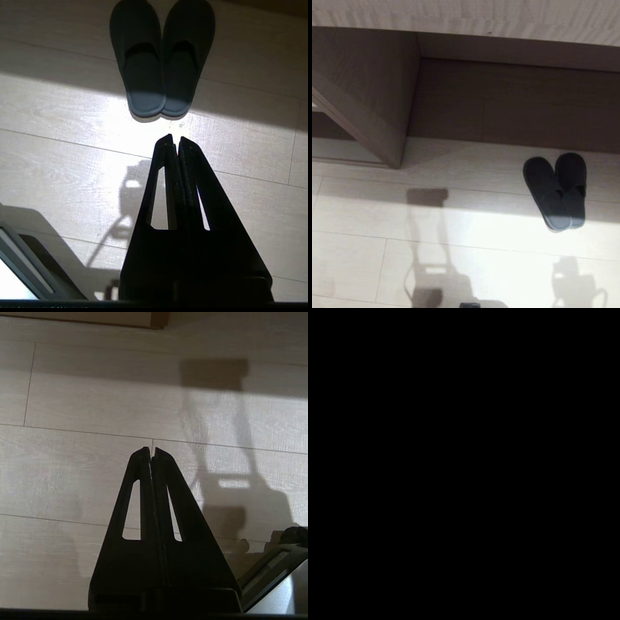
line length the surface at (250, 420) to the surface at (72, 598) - 54.6 cm
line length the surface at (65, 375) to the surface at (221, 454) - 38.9 cm
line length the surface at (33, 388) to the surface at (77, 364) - 11.2 cm
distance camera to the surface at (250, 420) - 63.4 cm
